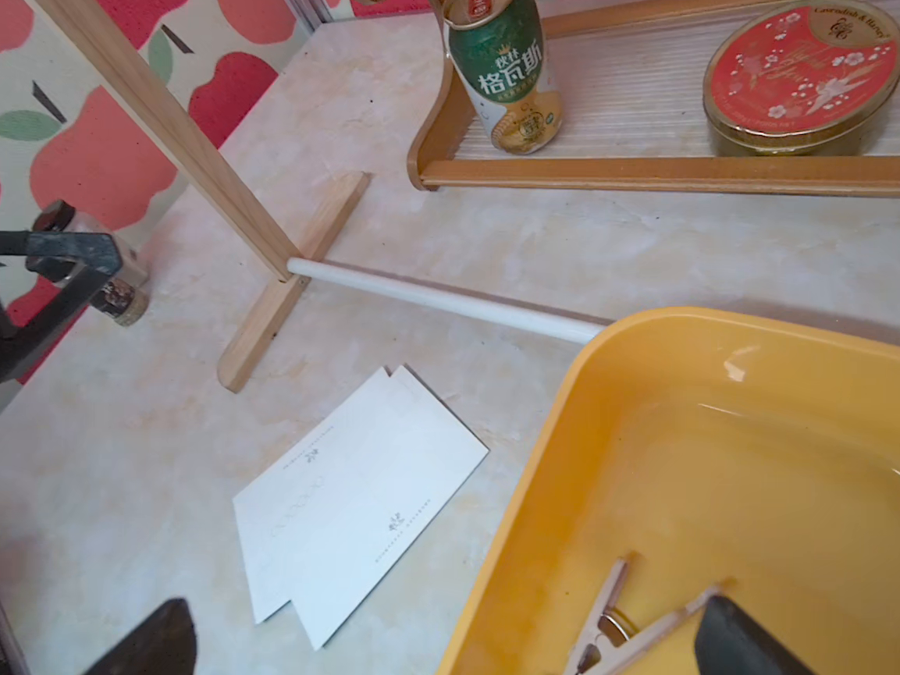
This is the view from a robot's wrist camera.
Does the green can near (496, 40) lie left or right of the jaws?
right
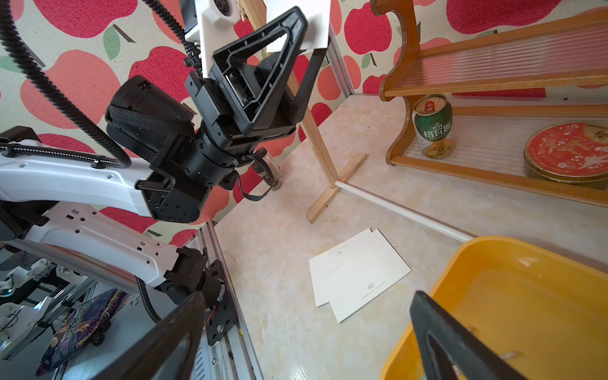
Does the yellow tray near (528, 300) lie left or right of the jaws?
right
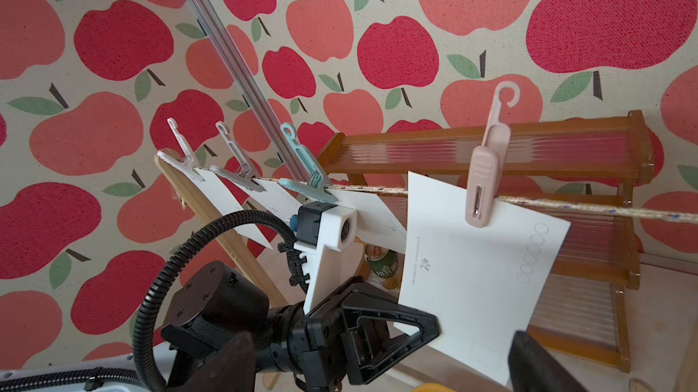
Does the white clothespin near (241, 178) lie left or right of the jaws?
left
